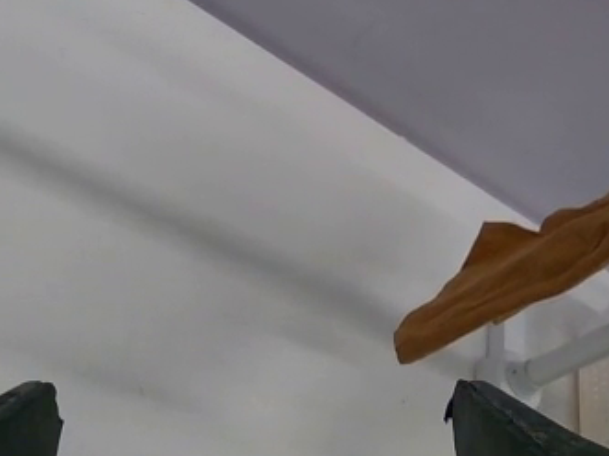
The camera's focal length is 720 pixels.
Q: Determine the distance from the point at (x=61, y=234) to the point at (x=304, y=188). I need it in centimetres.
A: Roughly 22.5 cm in a straight line.
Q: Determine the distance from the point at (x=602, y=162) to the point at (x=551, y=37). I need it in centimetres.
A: Roughly 16.7 cm in a straight line.
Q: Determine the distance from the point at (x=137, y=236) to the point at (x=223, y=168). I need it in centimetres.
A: Roughly 10.8 cm in a straight line.
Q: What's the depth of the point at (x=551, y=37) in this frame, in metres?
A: Its depth is about 0.646 m.
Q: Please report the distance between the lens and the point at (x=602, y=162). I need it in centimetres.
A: About 74.8 cm.
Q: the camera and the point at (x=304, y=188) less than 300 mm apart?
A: no
